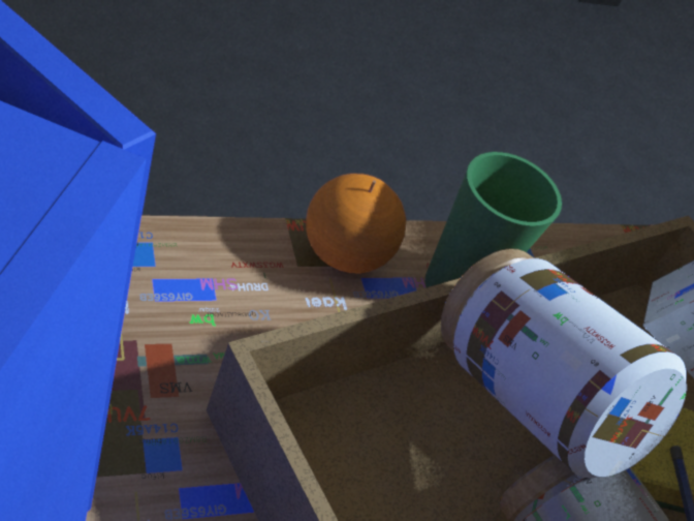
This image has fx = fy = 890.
what depth is the cup at (486, 226) at
Give it in inches. Just the number. 23.5
How far is the point at (426, 88) from me, looking through this camera (inches)? Just the number. 83.7
Camera-to-point at (521, 375) range (inches)? Just the number. 19.2
